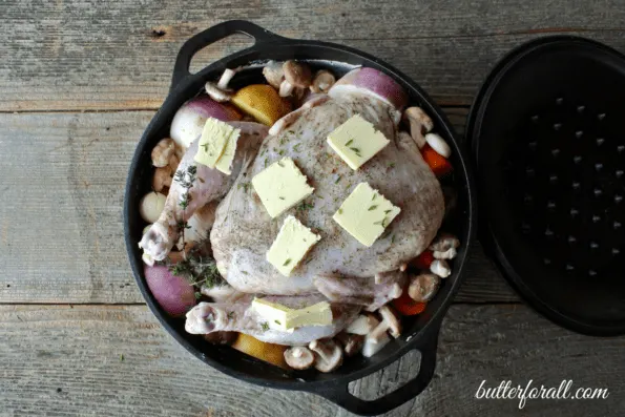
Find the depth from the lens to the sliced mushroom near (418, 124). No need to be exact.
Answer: 67 cm.
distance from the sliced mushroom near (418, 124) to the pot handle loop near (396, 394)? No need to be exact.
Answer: 23 cm.
